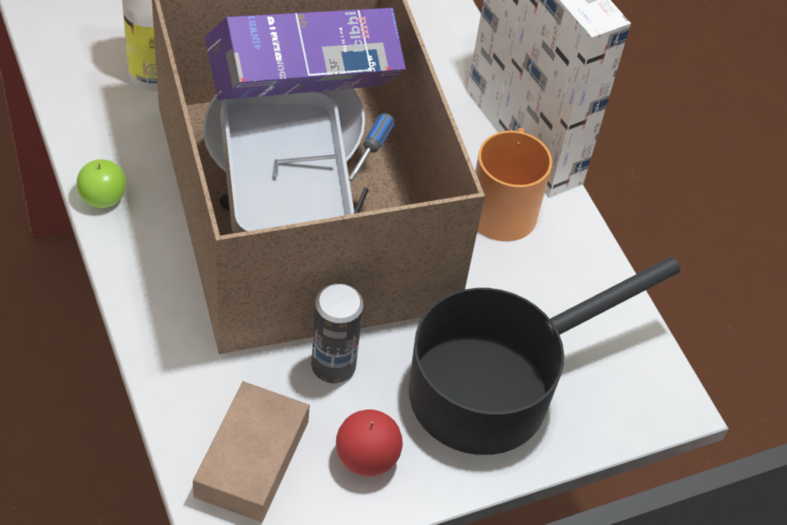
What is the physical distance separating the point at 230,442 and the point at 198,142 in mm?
473

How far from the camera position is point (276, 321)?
166.5cm

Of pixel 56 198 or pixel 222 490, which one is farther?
pixel 56 198

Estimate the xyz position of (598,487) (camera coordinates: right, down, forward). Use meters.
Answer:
(0.333, 0.366, 2.334)

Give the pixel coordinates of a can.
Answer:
(336,333)

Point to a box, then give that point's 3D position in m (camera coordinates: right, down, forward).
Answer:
(251,451), at (-0.156, 0.207, 1.568)

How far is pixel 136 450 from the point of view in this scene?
2.303m

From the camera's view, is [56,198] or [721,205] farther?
[721,205]

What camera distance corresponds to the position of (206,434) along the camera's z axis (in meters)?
1.622

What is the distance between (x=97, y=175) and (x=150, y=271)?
0.136 meters

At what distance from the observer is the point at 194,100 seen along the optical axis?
75.22 inches

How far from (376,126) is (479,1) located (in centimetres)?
138.8

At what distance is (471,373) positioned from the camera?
1.696 metres

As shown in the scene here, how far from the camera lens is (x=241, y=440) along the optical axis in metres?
1.575

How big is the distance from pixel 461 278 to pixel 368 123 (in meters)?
0.324

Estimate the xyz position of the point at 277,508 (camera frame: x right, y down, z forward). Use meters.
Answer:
(-0.127, 0.270, 1.574)

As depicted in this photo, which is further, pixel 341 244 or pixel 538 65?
pixel 538 65

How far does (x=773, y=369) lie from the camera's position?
8.212 feet

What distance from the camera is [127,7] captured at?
182.2 centimetres
